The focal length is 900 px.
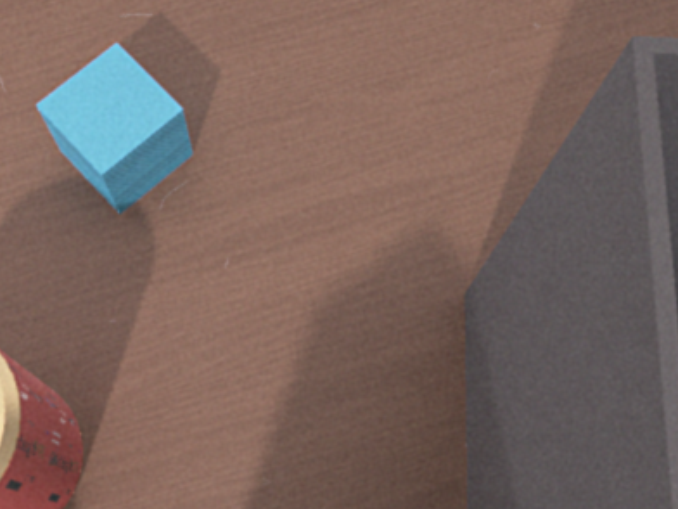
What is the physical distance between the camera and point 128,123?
0.402 metres

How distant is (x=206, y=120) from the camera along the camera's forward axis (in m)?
0.458

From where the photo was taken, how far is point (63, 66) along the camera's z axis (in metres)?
0.464

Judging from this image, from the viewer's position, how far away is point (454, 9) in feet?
1.599

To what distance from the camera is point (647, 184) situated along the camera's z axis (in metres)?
0.215
